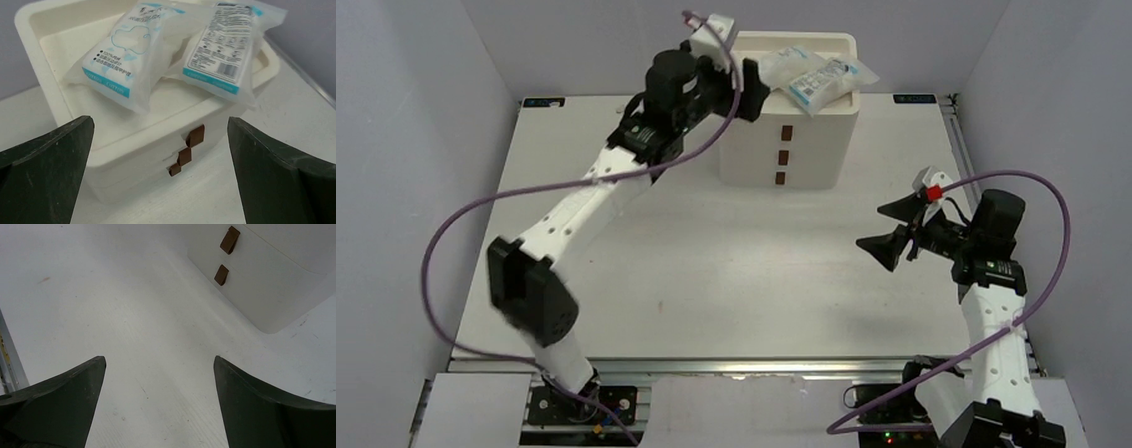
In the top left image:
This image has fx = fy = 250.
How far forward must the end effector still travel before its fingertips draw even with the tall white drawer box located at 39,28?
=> 0.153m.
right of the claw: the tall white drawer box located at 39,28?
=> Nope.
